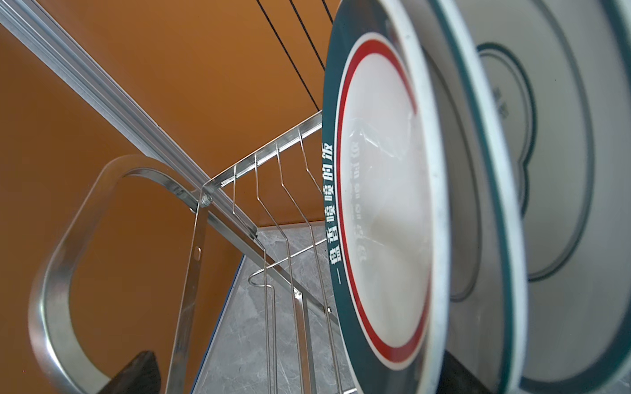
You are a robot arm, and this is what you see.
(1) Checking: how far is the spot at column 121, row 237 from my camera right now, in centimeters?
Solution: 51.7 centimeters
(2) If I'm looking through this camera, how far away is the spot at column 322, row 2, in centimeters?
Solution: 34.6 centimeters
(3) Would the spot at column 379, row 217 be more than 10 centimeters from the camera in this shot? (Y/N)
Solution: Y
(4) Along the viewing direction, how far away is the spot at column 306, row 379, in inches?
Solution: 12.3 inches
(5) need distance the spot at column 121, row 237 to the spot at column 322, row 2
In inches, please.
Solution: 19.0 inches
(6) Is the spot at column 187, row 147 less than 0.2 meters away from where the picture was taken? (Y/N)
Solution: N
